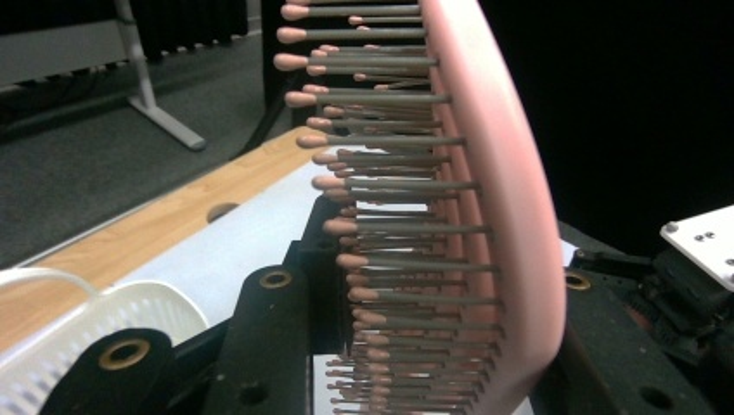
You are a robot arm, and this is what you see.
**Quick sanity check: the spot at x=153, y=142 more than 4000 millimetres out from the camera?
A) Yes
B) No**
B

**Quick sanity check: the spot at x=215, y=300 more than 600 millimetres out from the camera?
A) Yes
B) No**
B

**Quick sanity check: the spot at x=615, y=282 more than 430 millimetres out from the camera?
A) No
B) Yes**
A

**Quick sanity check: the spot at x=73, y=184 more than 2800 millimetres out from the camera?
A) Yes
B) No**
B

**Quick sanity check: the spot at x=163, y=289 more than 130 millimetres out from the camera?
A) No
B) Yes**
B

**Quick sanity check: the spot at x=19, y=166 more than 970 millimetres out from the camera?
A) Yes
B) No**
A

